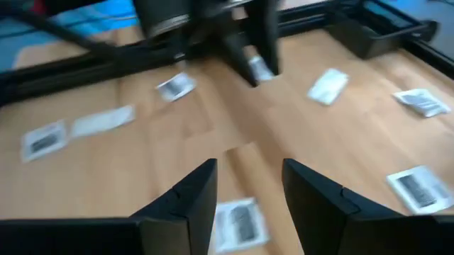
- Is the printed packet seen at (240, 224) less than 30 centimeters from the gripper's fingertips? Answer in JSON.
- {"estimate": true}
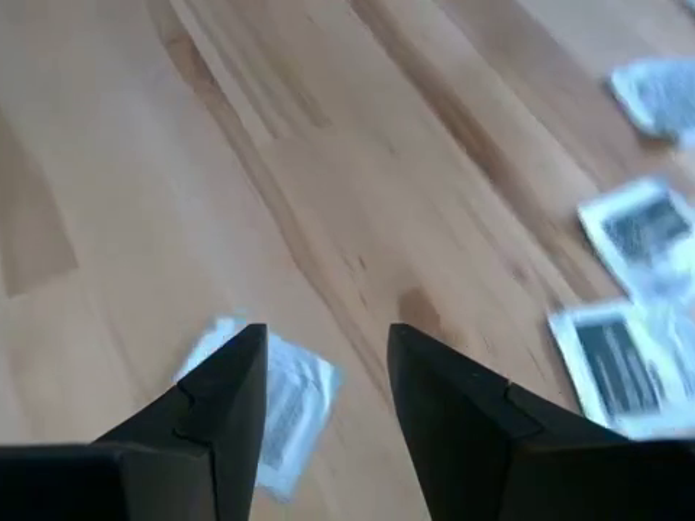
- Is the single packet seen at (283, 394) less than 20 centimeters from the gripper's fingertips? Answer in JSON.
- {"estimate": true}
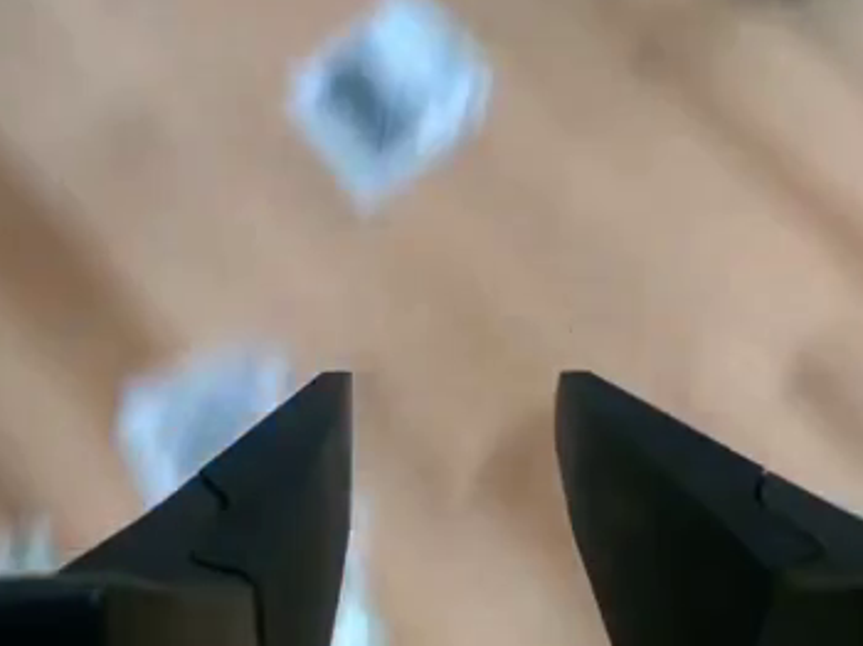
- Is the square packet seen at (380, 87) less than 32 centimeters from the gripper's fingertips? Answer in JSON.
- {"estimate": true}
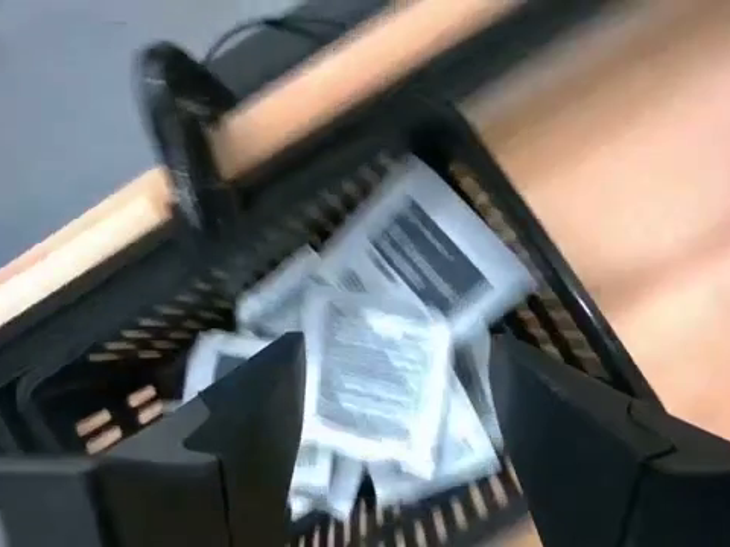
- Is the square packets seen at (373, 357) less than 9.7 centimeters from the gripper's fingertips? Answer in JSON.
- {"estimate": true}
